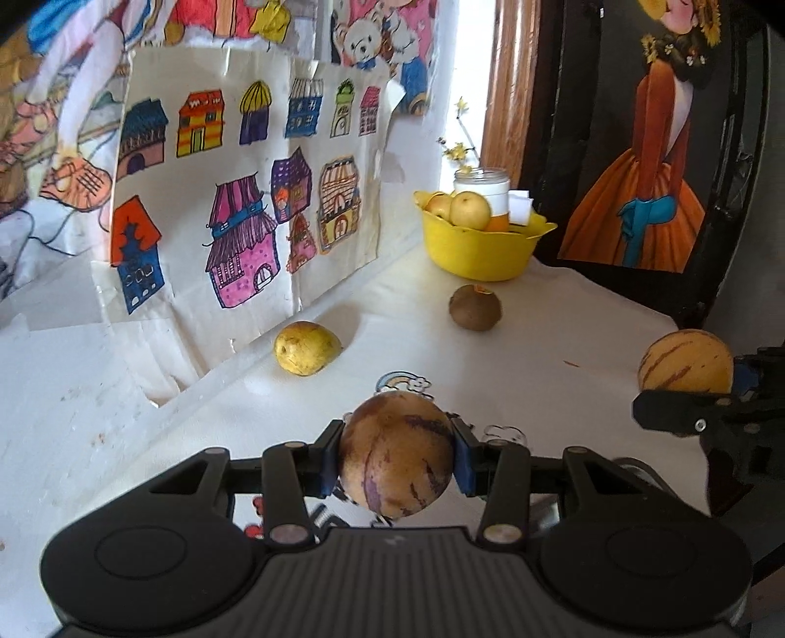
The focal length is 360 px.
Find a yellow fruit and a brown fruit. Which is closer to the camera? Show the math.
Yellow fruit: at (303, 346), depth ≈ 32.2 cm
Brown fruit: at (396, 439), depth ≈ 11.9 cm
Comparison: 11.9 < 32.2
Answer: brown fruit
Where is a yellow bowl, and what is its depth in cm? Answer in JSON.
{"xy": [478, 255], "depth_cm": 48.1}
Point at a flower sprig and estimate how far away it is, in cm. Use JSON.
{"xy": [456, 153], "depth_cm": 50.5}
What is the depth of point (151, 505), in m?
0.06
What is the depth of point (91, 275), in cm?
17.6
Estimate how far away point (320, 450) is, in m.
0.11
